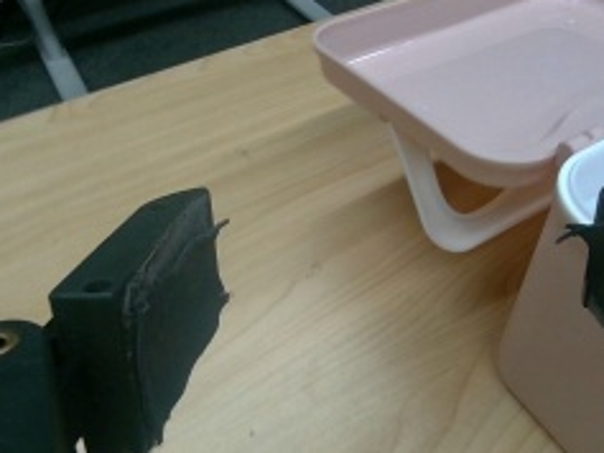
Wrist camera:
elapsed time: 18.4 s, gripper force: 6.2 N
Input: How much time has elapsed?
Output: 18.4 s
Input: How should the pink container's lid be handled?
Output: Move it gently along its hinge so that it doesn't get strained or snap off.
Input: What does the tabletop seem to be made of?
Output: Light-coloured wood
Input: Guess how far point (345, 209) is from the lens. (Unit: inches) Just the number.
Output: 14.1
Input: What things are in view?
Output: Pink bin with open lid, table, black gripper fingers, metal legs
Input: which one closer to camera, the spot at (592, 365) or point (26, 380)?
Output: point (26, 380)
